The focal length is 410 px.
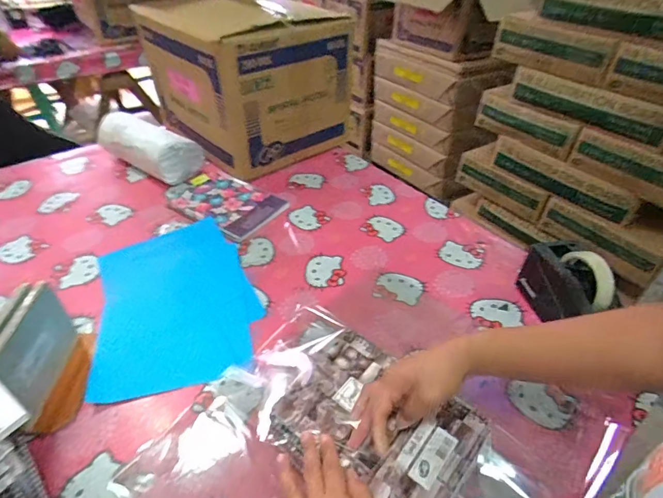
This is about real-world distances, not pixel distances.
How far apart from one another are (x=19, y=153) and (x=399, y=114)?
1.687 meters

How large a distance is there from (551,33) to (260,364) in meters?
1.408

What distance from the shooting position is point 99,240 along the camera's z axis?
770 millimetres

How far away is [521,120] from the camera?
4.815 feet

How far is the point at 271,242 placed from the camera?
76.8 cm

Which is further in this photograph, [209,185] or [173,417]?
[209,185]

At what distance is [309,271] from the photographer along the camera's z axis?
716 millimetres

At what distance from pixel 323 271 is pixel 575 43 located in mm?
1179

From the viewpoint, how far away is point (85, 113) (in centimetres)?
233.9

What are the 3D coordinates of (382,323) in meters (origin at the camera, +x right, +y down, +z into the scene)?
(0.080, 0.116, 0.634)

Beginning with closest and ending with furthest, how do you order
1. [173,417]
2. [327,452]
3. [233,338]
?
[327,452] < [173,417] < [233,338]

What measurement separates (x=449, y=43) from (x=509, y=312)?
1.500 m

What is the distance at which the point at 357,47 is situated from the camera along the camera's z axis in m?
2.157

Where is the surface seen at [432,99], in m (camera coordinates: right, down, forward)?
(0.484, -0.714, 1.952)

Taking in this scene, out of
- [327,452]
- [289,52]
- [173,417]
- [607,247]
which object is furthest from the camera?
[607,247]

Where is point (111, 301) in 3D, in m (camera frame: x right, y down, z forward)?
(-0.357, 0.085, 0.660)

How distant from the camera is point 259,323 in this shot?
0.631 m

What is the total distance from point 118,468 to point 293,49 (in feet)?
2.487

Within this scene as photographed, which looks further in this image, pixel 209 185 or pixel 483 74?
pixel 483 74

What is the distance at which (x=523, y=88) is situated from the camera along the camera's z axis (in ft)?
4.769

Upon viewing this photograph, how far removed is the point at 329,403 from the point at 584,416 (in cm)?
32.9

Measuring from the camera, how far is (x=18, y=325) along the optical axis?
0.494m

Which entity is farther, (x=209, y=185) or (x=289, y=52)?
(x=209, y=185)
